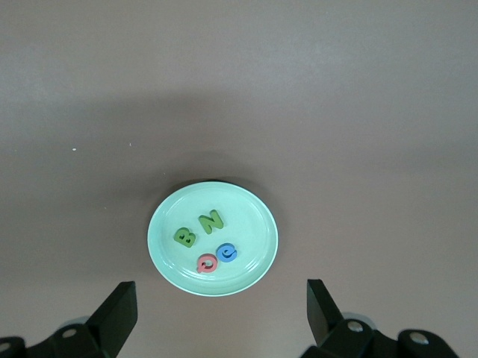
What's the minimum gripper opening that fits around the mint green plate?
196 millimetres

